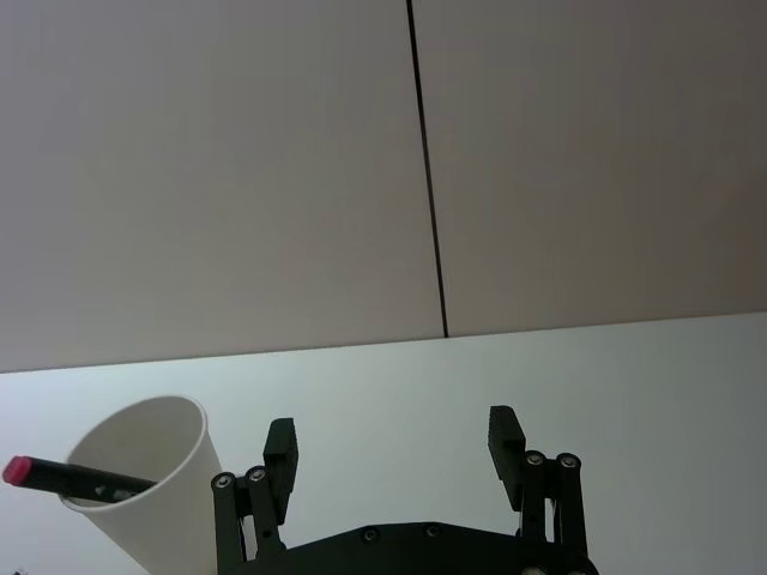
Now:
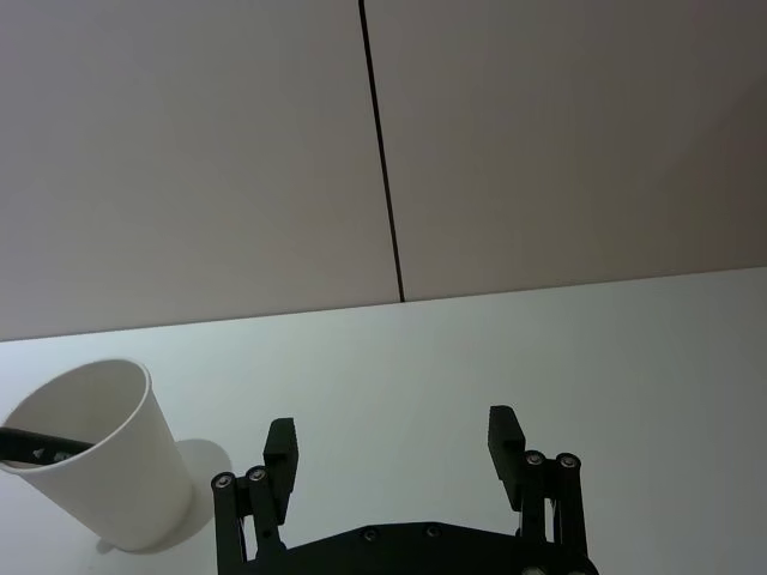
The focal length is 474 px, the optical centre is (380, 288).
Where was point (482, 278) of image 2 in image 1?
[530, 314]
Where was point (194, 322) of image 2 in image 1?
[242, 354]
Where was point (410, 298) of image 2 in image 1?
[454, 334]
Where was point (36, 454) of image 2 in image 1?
[98, 491]
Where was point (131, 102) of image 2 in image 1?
[190, 147]
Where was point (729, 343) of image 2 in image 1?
out of view
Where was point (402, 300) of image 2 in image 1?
[446, 335]
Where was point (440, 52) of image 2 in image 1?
[489, 93]
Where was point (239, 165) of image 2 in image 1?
[289, 204]
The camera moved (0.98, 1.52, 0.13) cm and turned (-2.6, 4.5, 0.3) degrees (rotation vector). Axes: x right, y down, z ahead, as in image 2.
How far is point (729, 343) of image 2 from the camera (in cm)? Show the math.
Same point in image 1: out of view, so can't triangulate
Estimated depth ~ 44.2 cm
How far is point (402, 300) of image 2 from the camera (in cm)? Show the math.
Same point in image 1: (446, 335)
Lens distortion: small
With the camera's turn undone = (446, 335) rotated by (2.6, -4.5, -0.3) degrees = (408, 313)
Disparity in y = 313 - 300 = 13 px
Pixels from centre = 313 - 288 = 25 px
Depth = (focal length * move down - pixels from centre * move ahead) / disparity = (474 * 1.52 - 25 * 0.13) / 13 = (720.48 - 3.25) / 13 = 717.23 / 13 = 55.2 cm
